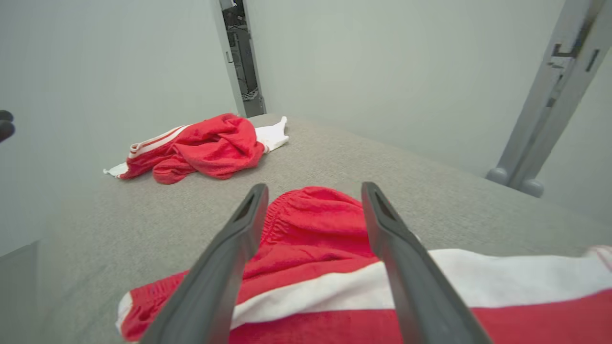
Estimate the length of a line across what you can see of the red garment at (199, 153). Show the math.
True size ~ 23.0 cm
Edge pixels: (118, 177), (256, 137)
Apparent size = sqrt((256 - 118)**2 + (177 - 137)**2) = 144 px
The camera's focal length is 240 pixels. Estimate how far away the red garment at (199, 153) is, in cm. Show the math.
Depth = focal length * true size / apparent size = 240 * 23.0 / 144 = 38.3 cm
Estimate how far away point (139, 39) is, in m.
0.635
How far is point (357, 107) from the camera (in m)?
0.754
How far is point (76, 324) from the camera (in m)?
0.208
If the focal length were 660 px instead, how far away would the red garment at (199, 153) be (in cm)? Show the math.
Depth = focal length * true size / apparent size = 660 * 23.0 / 144 = 105.4 cm
